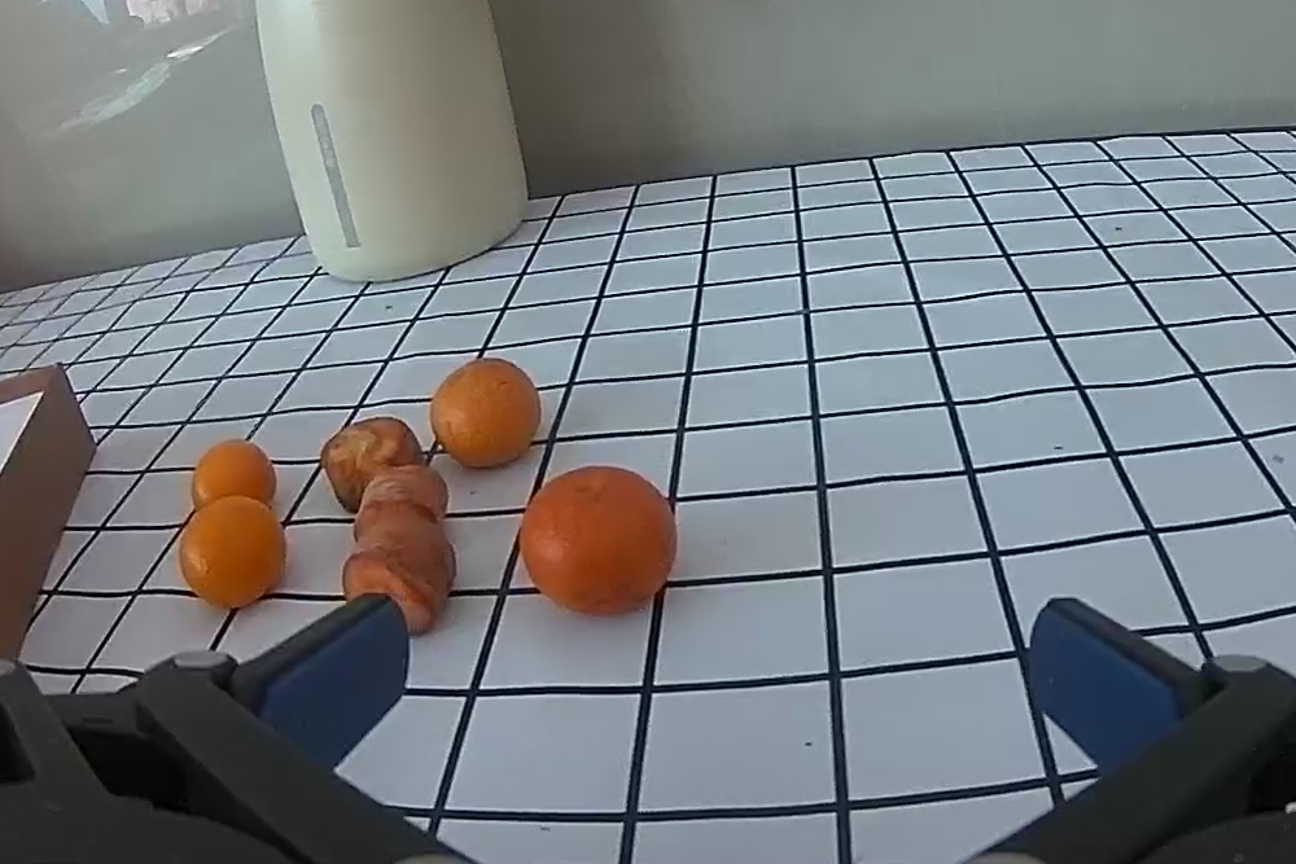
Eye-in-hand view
Am I right that the orange @ x=598, y=540 is wider than 3 inches? (Y/N) Answer: N.
Not the pixel distance, the real one: how far is the cream thermos jug @ x=373, y=26 from the orange @ x=598, y=540, in inches? Round it. Reply in plain English. Answer: A straight line from the cream thermos jug @ x=373, y=26 to the orange @ x=598, y=540 would be 13 inches long.
Which of the cream thermos jug and the orange @ x=598, y=540 is at the greater distance from the camera? Reply in plain English. Answer: Between the cream thermos jug and the orange @ x=598, y=540, the more distant from the lens is the cream thermos jug.
